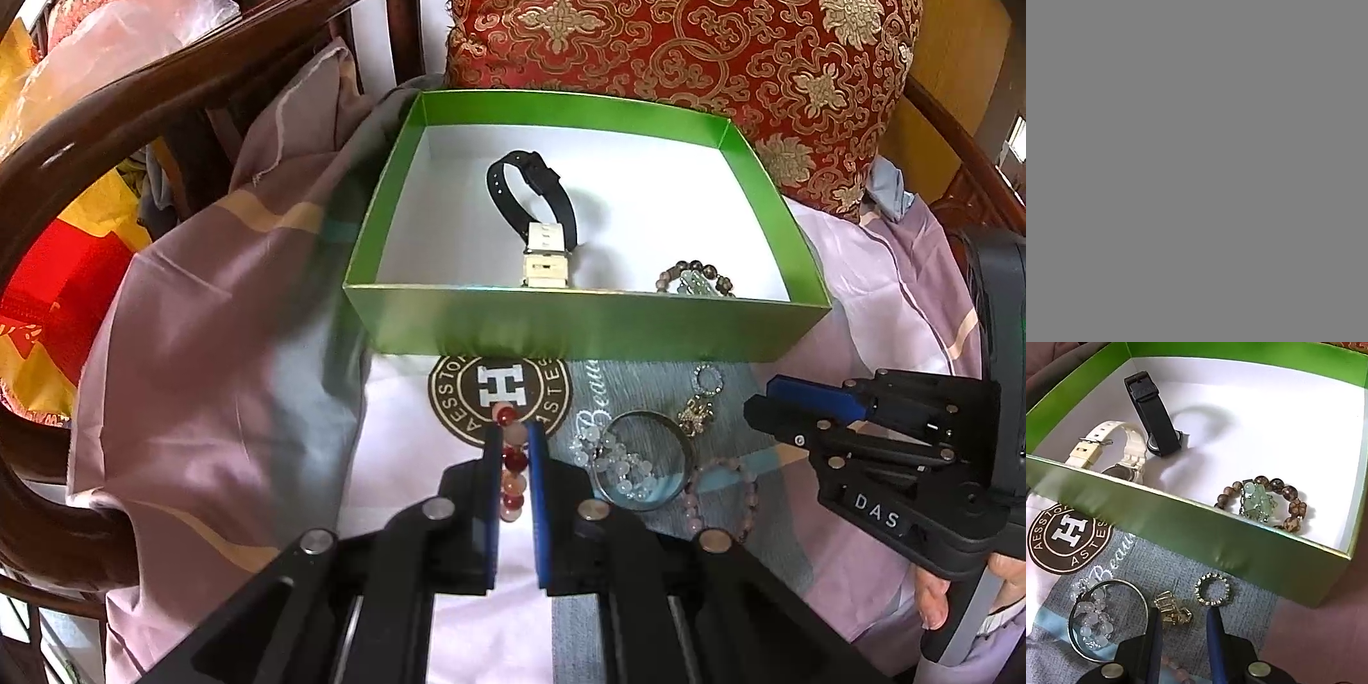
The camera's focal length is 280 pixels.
Operator: Depth of the gold clip located at (x=1175, y=610) from the viewer (millimeters)?
Robot: 170 mm
Operator: For the point at (x=1233, y=360) and the point at (x=1141, y=550), whose distance to the camera is larger?
Robot: the point at (x=1233, y=360)
Operator: Determine the additional camera distance of the black watch located at (x=1156, y=414) over the point at (x=1275, y=640). [millimeters]
Robot: 78 mm
Operator: which one closer to camera, the point at (x=1189, y=592) or the point at (x=1180, y=515)?
Robot: the point at (x=1180, y=515)
Operator: Can you tell how far the point at (x=1342, y=643) is from the camera (millimeters)?
Robot: 140 mm
Operator: If you stretched a string from the black watch located at (x=1156, y=414) straight to the gold clip located at (x=1175, y=610), how long would it be (millimeters)?
Robot: 158 mm
